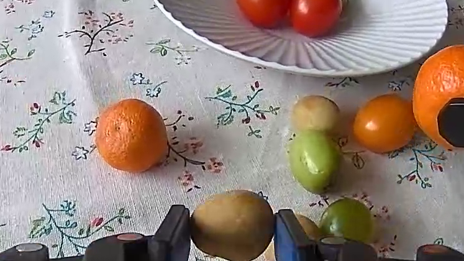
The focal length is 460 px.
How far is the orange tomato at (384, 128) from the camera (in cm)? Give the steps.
Real size ~ 3.1 cm
Opposite edges: (377, 96), (389, 151)
Size in the image = sqrt((389 - 377)**2 + (151 - 96)**2) = 56 px
Depth = focal length * real size / size in the image = 460 * 3.1 / 56 = 25.5 cm
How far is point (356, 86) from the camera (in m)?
0.29
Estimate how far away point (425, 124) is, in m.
0.17
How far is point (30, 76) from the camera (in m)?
0.28
